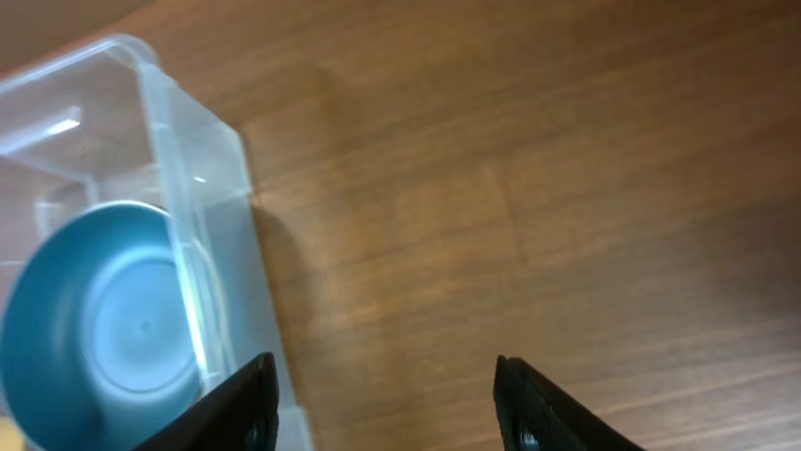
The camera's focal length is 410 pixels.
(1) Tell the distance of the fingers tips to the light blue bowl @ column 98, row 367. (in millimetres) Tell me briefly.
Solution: I estimate 404 millimeters.
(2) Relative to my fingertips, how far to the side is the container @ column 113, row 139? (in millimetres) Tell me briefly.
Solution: 253 millimeters to the left, approximately.
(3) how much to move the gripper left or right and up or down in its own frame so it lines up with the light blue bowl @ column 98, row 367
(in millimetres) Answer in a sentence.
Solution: The gripper should go 278 millimeters to the left and 204 millimeters down.
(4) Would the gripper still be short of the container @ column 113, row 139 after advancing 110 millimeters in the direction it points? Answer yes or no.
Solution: Yes
